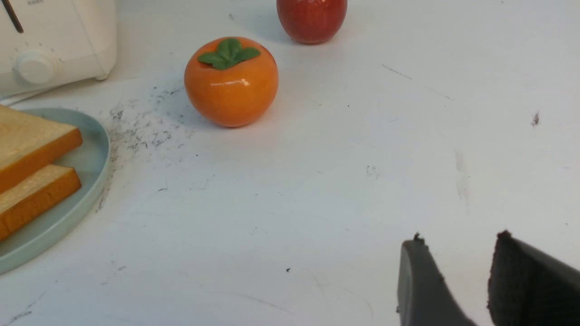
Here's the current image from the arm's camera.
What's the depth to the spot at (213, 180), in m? About 0.331 metres.
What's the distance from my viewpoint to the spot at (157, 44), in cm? About 52.6 centimetres.
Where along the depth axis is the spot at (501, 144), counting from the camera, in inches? About 13.3 inches.
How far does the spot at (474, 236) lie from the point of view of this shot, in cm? About 27.2 centimetres.
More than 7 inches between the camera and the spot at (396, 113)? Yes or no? Yes.
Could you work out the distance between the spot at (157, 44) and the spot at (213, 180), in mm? About 280 millimetres.
